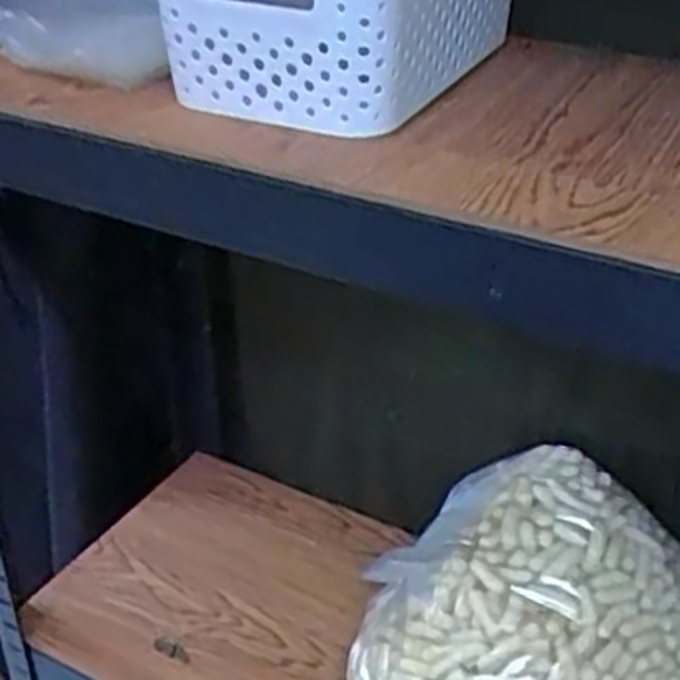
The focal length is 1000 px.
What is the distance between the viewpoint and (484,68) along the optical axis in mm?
676

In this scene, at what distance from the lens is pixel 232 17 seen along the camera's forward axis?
0.56 meters

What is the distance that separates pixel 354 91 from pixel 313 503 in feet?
1.95

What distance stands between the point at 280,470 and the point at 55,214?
13.99 inches

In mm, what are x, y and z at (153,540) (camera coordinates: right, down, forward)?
(-187, 202, 1014)

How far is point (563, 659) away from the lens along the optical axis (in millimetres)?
672

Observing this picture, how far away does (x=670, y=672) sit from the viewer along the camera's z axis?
0.70 meters

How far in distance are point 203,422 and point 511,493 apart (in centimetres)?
43.1

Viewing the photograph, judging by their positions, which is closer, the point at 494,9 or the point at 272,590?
the point at 494,9

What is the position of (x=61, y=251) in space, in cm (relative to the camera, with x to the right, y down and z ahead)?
(-29.3, -9.4, 106.3)

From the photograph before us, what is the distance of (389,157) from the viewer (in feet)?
1.82

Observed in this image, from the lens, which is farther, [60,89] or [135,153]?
[60,89]

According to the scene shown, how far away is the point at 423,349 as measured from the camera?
0.89 metres

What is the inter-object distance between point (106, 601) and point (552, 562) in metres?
0.45

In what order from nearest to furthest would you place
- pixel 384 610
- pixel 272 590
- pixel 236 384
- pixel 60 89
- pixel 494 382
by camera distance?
pixel 60 89 < pixel 384 610 < pixel 494 382 < pixel 272 590 < pixel 236 384

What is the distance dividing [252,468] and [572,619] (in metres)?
0.48

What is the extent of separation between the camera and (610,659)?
0.68 meters

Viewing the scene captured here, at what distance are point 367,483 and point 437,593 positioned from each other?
1.010 ft

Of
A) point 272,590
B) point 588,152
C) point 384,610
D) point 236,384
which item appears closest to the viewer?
point 588,152

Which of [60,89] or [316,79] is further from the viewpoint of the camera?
[60,89]

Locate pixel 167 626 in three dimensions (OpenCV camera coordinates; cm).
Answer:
(-15.8, 26.2, 92.1)

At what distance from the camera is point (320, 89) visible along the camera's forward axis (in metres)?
0.56

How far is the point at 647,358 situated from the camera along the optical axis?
0.46 metres
